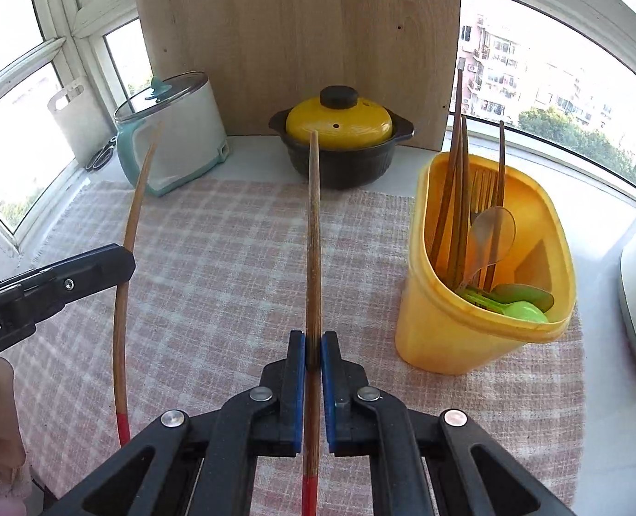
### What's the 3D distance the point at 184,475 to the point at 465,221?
229 mm.

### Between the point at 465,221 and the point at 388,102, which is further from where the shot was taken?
The point at 388,102.

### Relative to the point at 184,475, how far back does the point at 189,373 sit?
195 mm.

